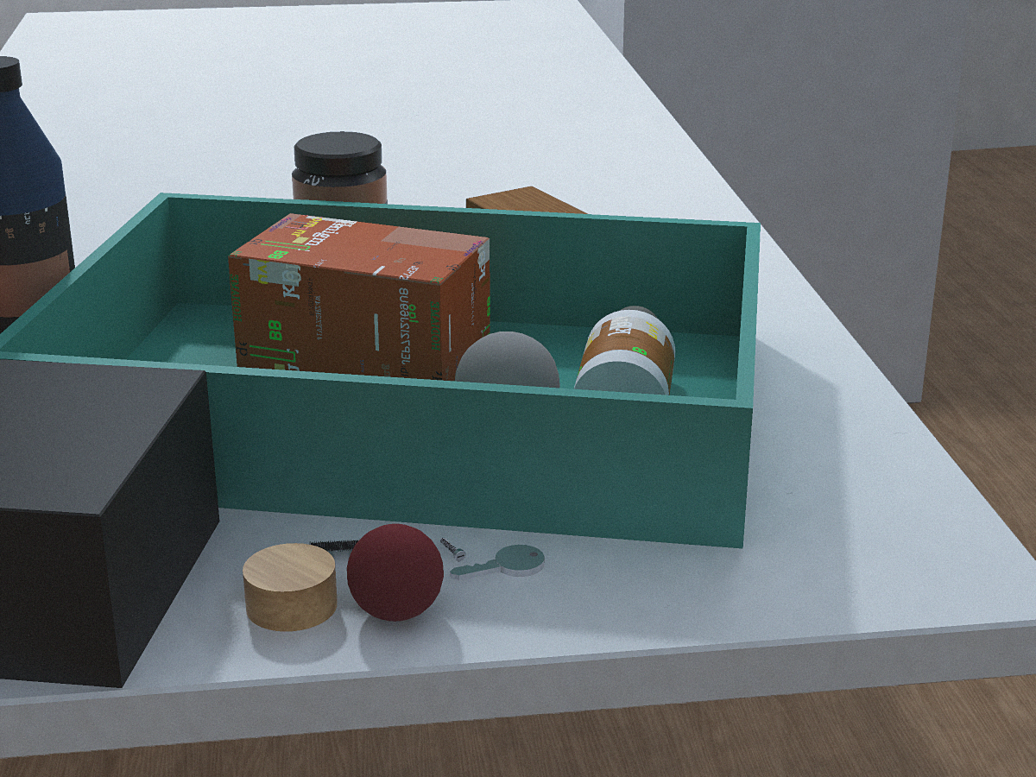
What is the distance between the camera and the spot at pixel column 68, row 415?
70.5 centimetres
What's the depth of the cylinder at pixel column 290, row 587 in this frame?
69.3 centimetres
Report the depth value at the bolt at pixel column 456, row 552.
75.0 centimetres
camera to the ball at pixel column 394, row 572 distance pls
68.2 centimetres
